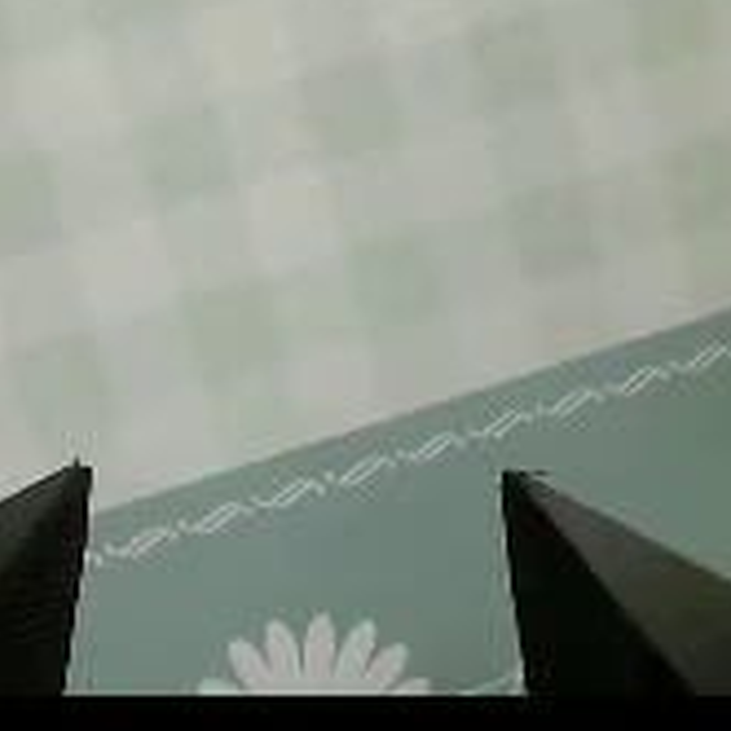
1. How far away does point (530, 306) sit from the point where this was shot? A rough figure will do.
50 cm
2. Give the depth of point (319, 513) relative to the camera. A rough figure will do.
48 cm
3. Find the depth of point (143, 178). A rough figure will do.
45 cm
